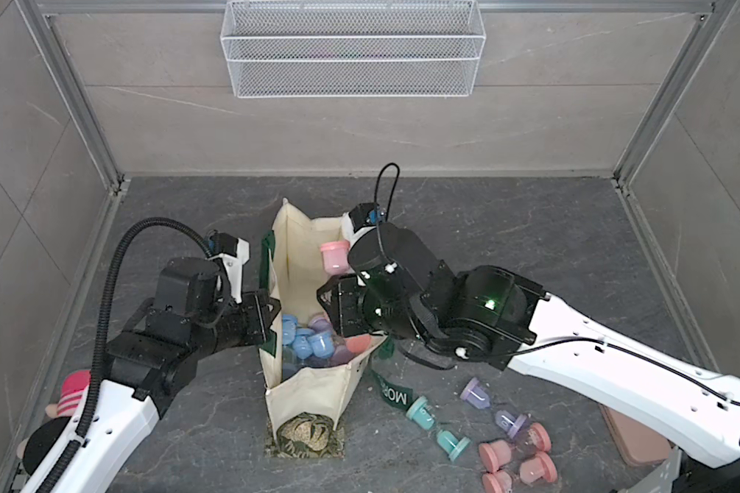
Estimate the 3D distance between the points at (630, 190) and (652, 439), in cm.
63.9
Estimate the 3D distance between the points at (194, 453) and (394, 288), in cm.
54.6
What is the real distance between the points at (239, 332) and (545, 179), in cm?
86.1
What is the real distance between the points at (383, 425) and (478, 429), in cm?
15.5
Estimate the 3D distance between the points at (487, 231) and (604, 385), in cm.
70.4
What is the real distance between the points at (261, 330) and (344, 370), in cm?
12.6
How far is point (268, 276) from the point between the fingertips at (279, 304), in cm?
6.3
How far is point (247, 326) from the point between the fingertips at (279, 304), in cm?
10.4
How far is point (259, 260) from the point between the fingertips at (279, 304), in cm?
10.5
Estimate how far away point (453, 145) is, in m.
1.230
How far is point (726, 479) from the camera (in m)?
0.416
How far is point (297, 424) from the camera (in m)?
0.830
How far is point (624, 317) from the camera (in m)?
1.004
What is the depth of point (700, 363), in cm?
99.4
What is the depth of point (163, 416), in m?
0.540
